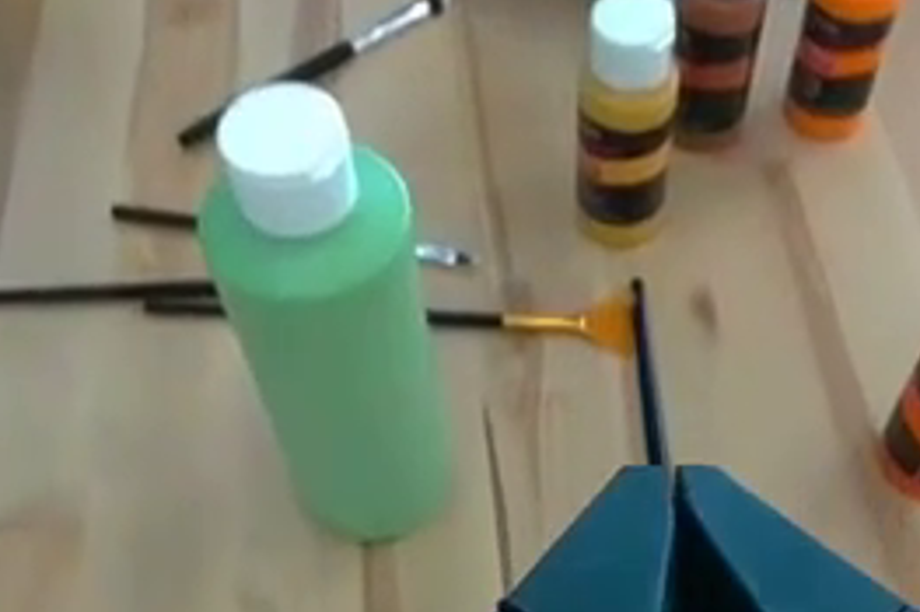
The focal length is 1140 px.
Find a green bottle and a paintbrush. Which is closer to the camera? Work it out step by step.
Green bottle: pixel (306, 211), depth ≈ 24.8 cm
Paintbrush: pixel (425, 8), depth ≈ 50.1 cm
Comparison: 24.8 < 50.1
Answer: green bottle
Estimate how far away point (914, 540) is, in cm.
36.8
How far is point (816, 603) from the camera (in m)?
0.077
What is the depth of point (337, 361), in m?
0.277
